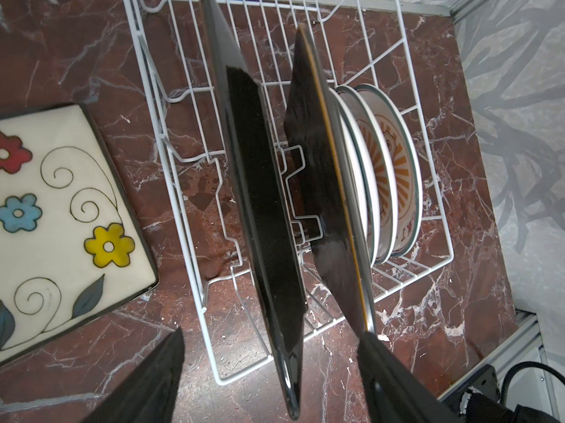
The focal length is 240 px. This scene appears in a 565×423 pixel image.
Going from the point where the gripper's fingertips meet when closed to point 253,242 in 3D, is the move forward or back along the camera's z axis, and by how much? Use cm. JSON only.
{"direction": "forward", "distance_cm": 1.8}

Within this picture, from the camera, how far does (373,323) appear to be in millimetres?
145

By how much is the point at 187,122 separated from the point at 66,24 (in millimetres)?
163

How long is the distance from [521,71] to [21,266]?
92.4 cm

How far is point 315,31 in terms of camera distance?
40.8cm

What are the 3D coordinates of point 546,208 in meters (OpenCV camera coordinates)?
(0.596, -0.008, 0.570)

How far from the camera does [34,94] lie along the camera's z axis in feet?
0.81

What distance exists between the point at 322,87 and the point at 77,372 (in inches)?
13.95

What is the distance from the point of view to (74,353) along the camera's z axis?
0.811ft

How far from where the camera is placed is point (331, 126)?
0.14 meters

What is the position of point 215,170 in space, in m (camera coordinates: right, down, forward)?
(-0.093, -0.053, 0.322)

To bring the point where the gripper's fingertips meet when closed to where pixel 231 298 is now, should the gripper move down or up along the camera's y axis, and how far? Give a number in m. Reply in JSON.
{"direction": "down", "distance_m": 0.059}

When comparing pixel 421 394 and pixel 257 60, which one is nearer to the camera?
pixel 421 394

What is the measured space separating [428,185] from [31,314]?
0.63 metres

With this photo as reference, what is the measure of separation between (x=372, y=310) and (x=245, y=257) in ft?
0.71

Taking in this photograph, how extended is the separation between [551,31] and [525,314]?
604mm

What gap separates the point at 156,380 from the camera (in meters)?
0.07

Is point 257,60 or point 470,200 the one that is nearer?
point 257,60

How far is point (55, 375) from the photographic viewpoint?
0.24m

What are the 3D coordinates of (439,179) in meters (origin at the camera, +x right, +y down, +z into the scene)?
(0.327, -0.062, 0.515)

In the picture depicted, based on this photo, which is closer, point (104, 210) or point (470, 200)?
point (104, 210)

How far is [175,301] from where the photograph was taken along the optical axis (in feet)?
0.96

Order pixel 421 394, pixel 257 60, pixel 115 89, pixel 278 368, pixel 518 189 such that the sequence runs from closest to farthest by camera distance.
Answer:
pixel 421 394 < pixel 278 368 < pixel 115 89 < pixel 257 60 < pixel 518 189

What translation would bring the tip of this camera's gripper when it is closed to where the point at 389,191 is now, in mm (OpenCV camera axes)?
(94, -66, 109)

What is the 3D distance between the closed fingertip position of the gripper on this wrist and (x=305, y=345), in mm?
303

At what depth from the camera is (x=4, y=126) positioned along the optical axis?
223 millimetres

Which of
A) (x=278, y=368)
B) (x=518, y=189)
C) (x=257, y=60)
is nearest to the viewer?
(x=278, y=368)
